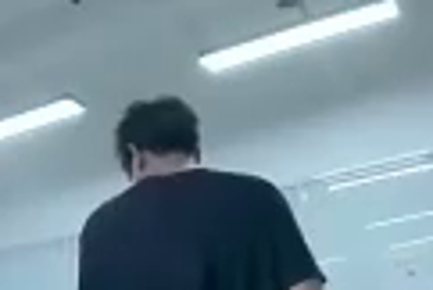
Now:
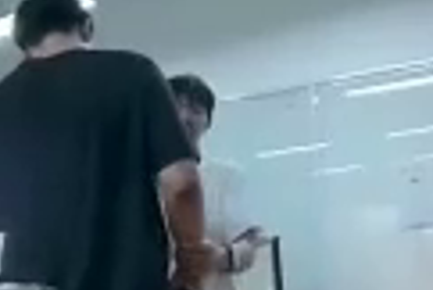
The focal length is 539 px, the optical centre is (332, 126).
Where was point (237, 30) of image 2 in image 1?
[227, 132]
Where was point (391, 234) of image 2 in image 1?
out of view
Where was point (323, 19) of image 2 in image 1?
[309, 119]
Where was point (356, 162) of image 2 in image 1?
[350, 259]
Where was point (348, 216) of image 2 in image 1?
out of view
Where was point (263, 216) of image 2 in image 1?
out of view
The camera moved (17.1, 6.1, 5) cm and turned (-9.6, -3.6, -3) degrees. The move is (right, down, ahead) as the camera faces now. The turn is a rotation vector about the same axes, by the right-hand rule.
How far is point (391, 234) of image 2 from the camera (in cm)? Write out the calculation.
Match in image 1: out of view, so can't triangulate
Depth ≈ 369.9 cm
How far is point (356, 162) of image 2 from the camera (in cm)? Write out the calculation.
Match in image 1: (350, 259)
Lens distortion: small
Corrected for the turn = (350, 259) rotated by (9.6, 3.6, 3) degrees = (379, 168)
Disparity in x = 379 - 356 = 23 px
Pixels from centre = 379 - 332 = 47 px
Depth = (focal length · move right - pixels from centre · move ahead) / disparity = (539 · 17.1 - 47 · 5) / 23 = (9216.9 - 235) / 23 = 8981.9 / 23 = 390.5 cm
